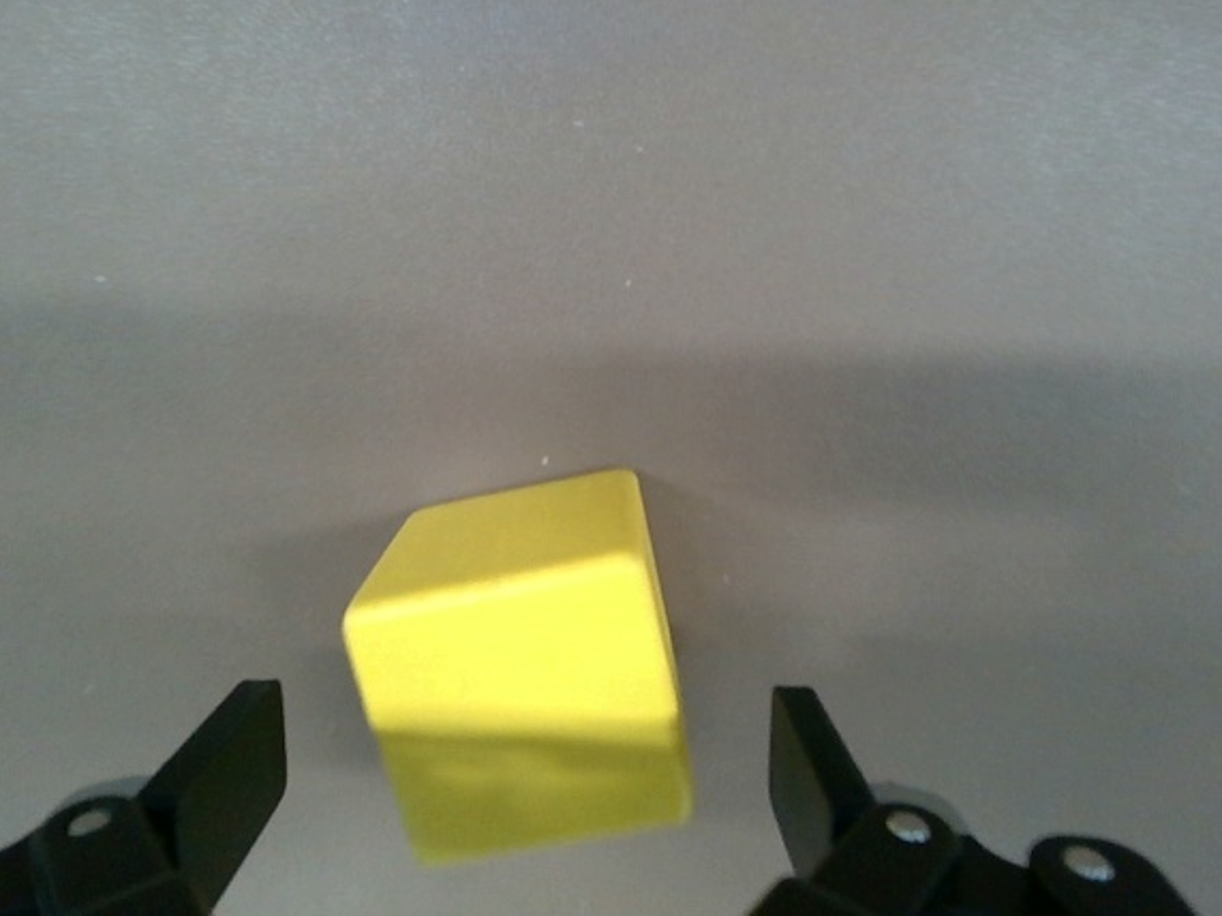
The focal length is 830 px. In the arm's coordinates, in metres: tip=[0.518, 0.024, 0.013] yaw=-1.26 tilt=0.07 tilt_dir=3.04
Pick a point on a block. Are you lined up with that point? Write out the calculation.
Block: at (516, 666)
Going straight down, the gripper lands at: (534, 707)
Offset right in the image ≈ -0.001 m
Offset up in the image ≈ 0.024 m
Image right, in the arm's axes = (cos(yaw), sin(yaw)) = (cos(-1.26), sin(-1.26)) = (0.306, -0.952)
Image up, in the arm's axes = (-sin(yaw), cos(yaw)) = (0.952, 0.306)
Move = offset right * image right + offset up * image up = -0.001 * (0.306, -0.952) + 0.024 * (0.952, 0.306) = (0.023, 0.008) m
Goal = tip + move = (0.518, 0.024) + (0.023, 0.008) = (0.541, 0.032) m
Length of the move = sqrt(0.023^2 + 0.008^2) = 0.024 m
Lined up (within 0.02 m)? 0.024 >= 0.02, so no
